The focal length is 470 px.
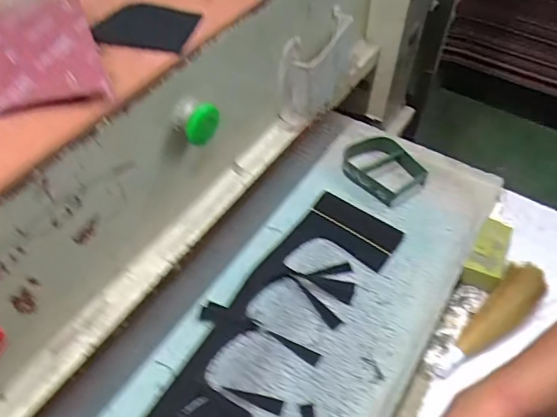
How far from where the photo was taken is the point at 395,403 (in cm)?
48.7

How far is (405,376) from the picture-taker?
0.50 metres

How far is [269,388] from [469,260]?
0.979ft

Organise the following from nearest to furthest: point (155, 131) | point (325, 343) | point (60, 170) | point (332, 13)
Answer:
point (60, 170) < point (155, 131) < point (325, 343) < point (332, 13)

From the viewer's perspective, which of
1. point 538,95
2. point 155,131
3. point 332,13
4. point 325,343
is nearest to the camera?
point 155,131

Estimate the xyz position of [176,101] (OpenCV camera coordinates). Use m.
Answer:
(-0.087, -0.091, 0.403)

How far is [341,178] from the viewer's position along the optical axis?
0.69 meters

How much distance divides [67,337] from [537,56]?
2.49 m

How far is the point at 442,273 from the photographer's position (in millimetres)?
588

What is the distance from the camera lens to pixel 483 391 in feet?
1.13

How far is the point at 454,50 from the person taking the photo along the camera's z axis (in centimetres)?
240.1

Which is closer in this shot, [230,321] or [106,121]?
[106,121]

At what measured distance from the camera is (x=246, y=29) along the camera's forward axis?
0.45 meters

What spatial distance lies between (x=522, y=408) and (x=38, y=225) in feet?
1.17

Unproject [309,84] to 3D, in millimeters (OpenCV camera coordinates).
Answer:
(37, -148, 566)

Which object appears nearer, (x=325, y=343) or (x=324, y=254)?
(x=325, y=343)

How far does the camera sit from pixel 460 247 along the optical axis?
0.62m

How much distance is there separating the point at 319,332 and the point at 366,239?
14.0 centimetres

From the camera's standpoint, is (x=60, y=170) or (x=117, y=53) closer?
(x=60, y=170)

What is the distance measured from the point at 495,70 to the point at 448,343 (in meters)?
2.25

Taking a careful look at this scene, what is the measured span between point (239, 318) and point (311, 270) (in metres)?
0.11

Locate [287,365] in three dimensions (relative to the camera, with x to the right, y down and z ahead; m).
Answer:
(0.010, 0.170, 0.512)

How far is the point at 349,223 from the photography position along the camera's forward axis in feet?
2.03
